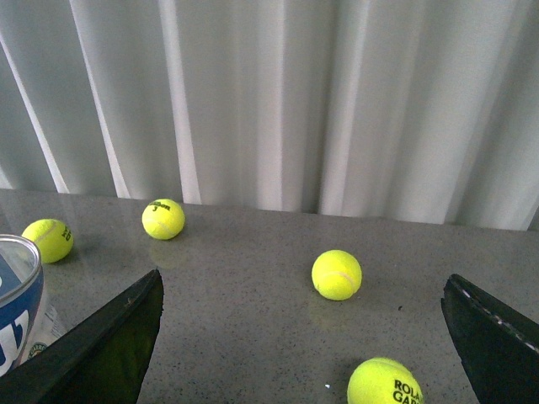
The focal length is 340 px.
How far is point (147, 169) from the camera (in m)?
0.691
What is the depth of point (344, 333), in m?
0.419
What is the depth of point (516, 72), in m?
0.532
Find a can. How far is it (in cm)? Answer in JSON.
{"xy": [18, 295], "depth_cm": 20.8}
